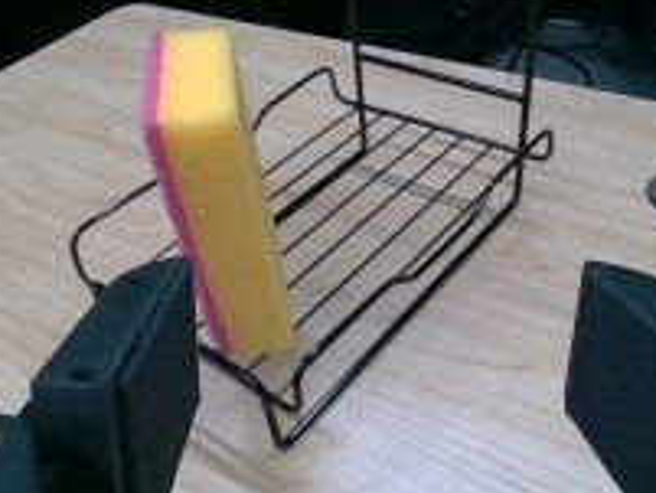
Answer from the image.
farther of the point at (x=17, y=79) and the point at (x=438, y=442) = point at (x=17, y=79)
the point at (x=572, y=161) camera depth (centimetres) = 41.4
dist the point at (x=86, y=308) to the point at (x=106, y=155) (centimetres) = 15.6
the point at (x=595, y=213) depth (centimetres) = 37.6
